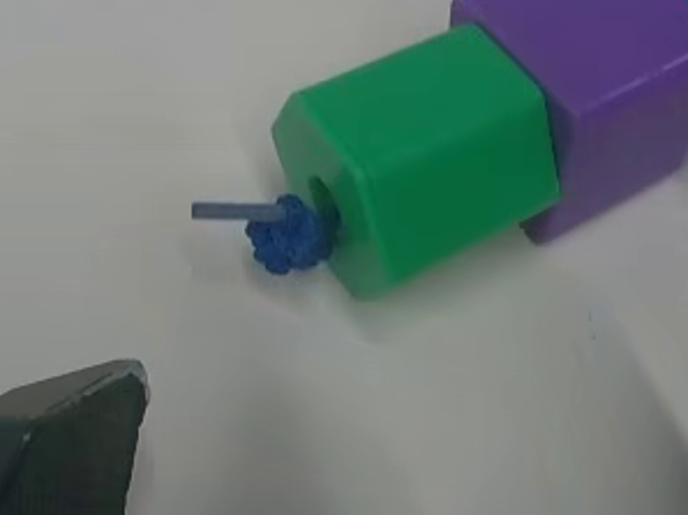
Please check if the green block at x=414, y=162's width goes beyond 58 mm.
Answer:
no
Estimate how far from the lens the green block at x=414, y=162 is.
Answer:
12.0 cm
